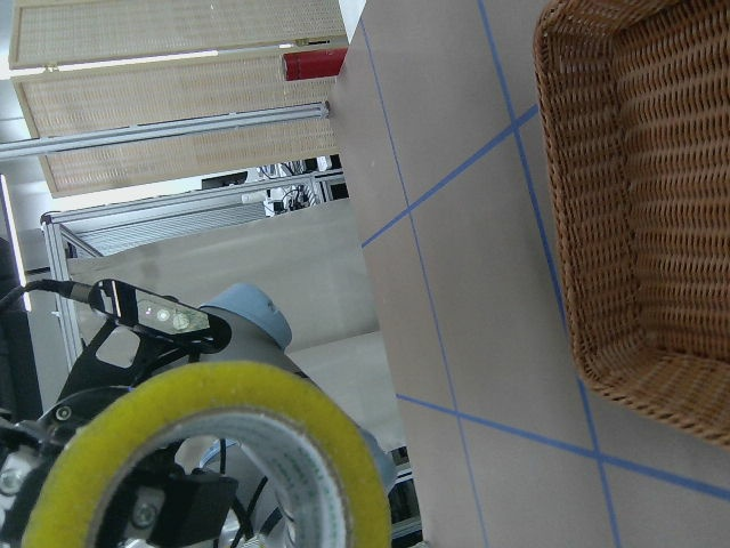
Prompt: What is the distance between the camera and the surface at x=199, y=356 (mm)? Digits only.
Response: 349

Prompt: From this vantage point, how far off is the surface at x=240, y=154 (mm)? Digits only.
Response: 1829

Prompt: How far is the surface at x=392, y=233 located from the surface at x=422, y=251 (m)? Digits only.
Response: 0.150

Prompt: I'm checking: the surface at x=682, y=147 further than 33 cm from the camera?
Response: yep

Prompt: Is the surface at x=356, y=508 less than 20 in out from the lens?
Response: yep

